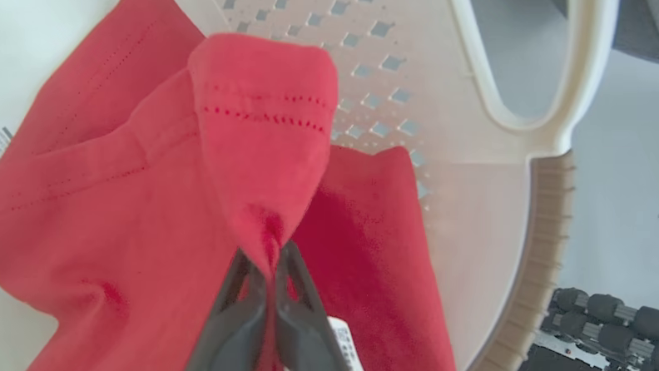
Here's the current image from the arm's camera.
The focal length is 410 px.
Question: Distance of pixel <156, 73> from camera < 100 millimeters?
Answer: No.

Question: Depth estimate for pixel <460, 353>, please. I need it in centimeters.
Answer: 13.3

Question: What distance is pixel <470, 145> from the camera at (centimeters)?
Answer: 14.6

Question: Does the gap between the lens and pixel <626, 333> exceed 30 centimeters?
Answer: Yes.

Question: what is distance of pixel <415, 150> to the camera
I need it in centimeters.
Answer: 16.0

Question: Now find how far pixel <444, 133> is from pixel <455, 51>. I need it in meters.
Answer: 0.027

